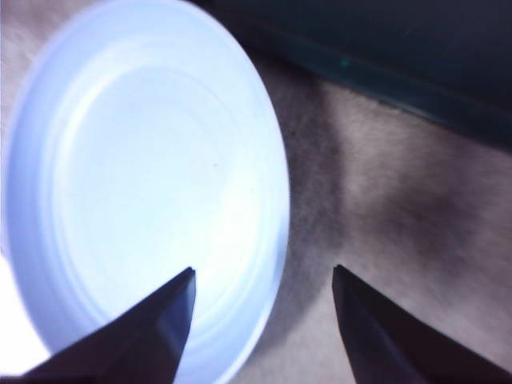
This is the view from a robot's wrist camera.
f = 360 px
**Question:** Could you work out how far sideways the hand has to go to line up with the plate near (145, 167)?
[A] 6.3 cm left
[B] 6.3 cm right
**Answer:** [A]

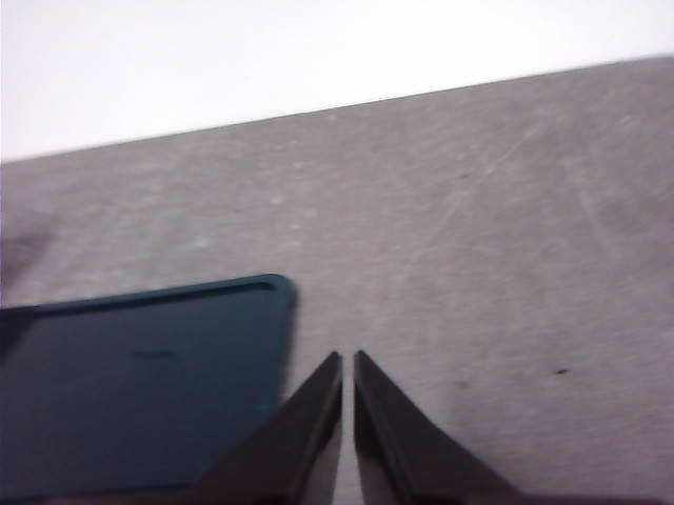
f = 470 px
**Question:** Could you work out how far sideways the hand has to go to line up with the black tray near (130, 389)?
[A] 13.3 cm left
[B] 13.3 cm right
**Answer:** [A]

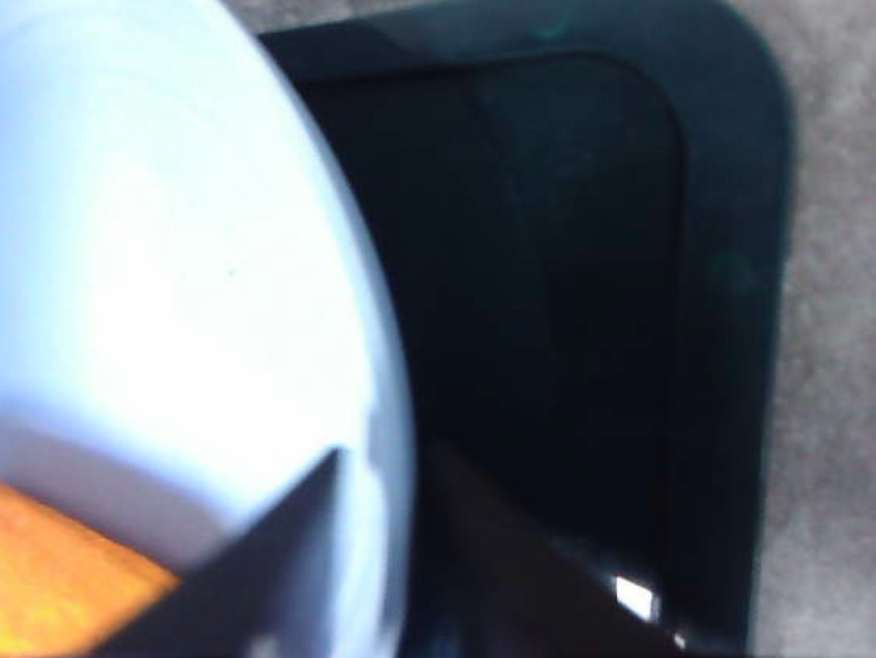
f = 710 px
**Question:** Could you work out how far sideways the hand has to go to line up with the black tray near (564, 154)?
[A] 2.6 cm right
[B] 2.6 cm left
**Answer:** [A]

